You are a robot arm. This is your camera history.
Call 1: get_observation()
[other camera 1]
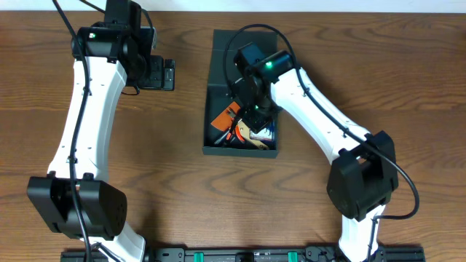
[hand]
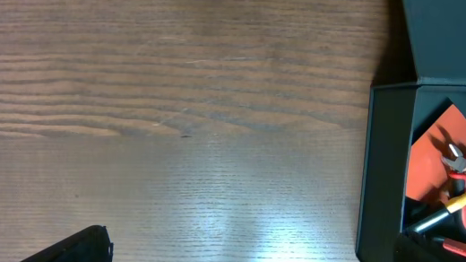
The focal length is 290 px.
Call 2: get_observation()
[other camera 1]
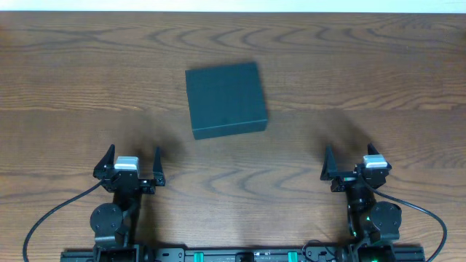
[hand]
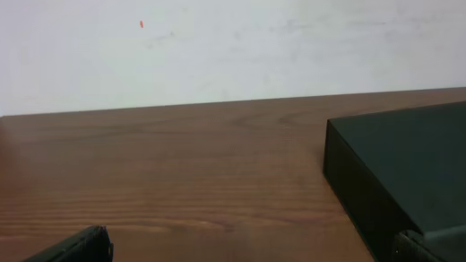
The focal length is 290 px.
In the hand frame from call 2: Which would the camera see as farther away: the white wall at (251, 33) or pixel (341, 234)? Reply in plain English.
It would be the white wall at (251, 33).
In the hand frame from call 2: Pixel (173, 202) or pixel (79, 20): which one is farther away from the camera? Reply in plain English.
Pixel (79, 20) is the more distant one.
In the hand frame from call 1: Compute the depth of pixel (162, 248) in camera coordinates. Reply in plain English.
I'd say 31.0cm.
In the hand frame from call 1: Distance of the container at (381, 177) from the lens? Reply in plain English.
Estimated at 25.1cm.
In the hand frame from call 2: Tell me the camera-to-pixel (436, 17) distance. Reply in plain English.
52.0cm or so.
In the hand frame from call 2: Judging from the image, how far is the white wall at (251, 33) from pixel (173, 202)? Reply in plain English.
Roughly 35.2cm in a straight line.
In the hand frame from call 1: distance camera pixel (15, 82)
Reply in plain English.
29.8cm, roughly.
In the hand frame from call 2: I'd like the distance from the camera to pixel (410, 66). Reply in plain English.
Looks like 56.6cm.
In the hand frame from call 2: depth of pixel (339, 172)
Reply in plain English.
The depth is 32.5cm.
